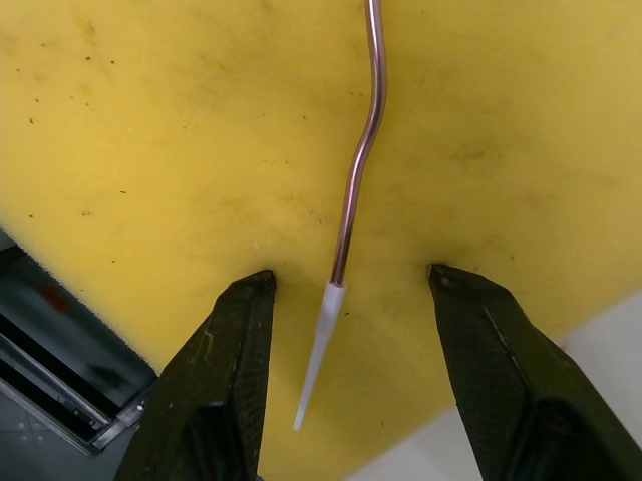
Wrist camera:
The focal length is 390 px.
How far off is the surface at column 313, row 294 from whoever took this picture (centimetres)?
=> 10.1 cm.
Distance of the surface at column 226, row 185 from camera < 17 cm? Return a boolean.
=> True
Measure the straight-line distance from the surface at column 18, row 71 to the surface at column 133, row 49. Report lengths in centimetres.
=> 2.7 cm.
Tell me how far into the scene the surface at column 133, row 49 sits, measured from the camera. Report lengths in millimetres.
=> 84 mm.
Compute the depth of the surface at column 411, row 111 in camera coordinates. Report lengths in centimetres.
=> 8.5 cm.
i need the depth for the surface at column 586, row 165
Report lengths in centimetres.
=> 8.9 cm.
